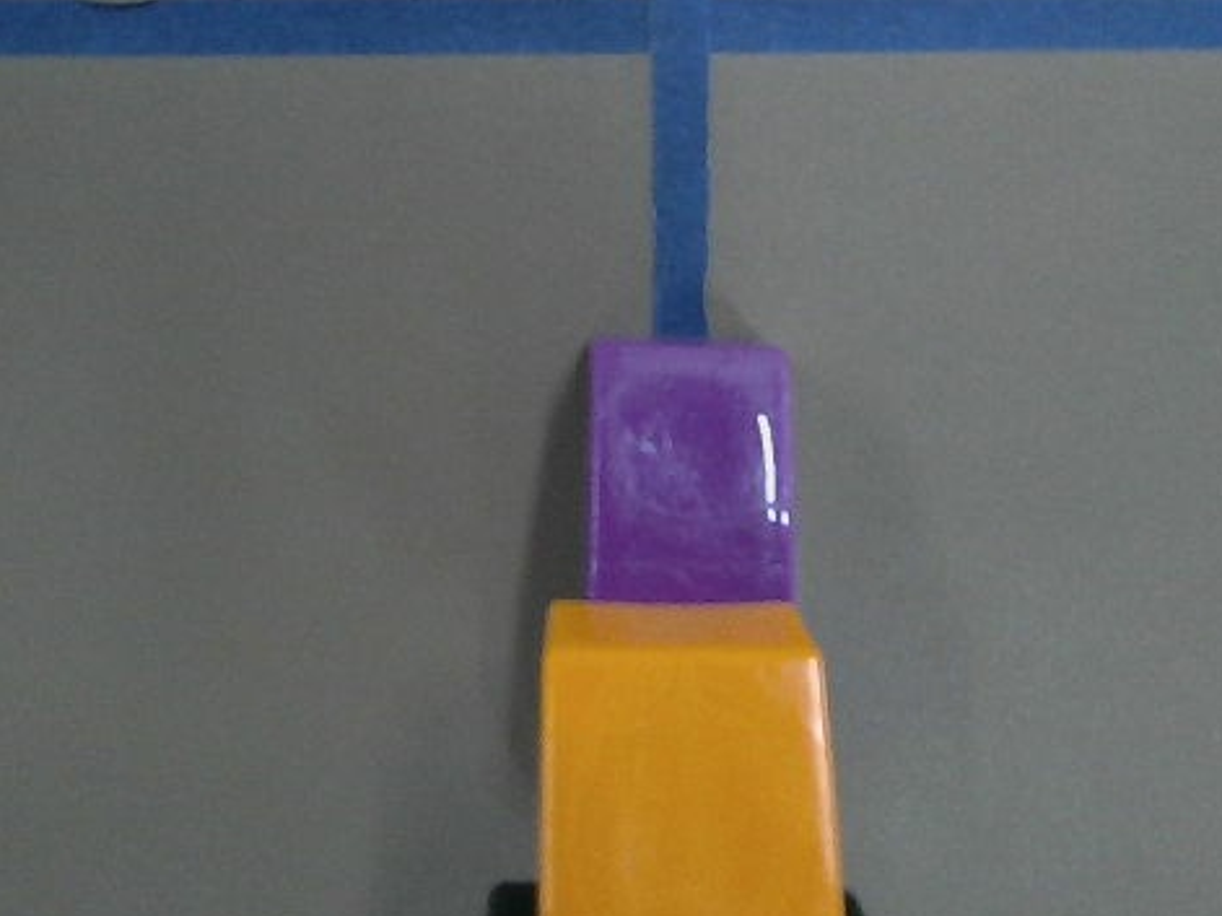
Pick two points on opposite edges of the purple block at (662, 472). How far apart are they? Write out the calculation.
Actual span ~ 3.3 cm
Opposite edges: (590, 472), (792, 472)
Span in pixels = 792 - 590 = 202 px
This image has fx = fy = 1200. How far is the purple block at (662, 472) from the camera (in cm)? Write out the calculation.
Distance = focal length * actual span / span in pixels = 1200 * 3.3 / 202 = 19.6 cm
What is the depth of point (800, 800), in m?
0.138
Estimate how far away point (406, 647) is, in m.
0.212
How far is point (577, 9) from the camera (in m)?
0.207
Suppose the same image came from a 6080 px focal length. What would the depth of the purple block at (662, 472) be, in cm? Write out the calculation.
Distance = focal length * actual span / span in pixels = 6080 * 3.3 / 202 = 99.3 cm
